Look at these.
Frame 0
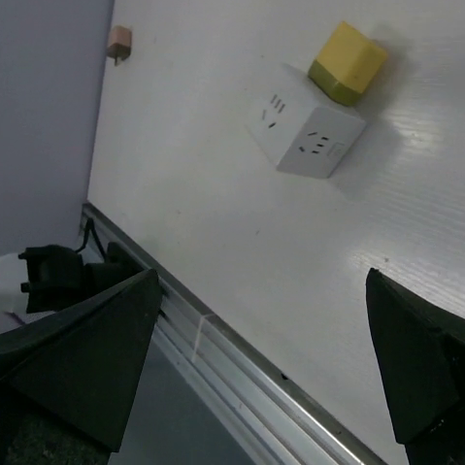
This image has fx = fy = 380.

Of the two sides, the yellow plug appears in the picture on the right.
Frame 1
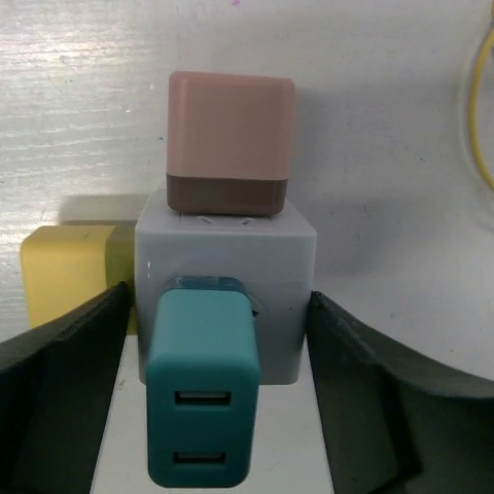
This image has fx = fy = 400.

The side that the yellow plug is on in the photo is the left.
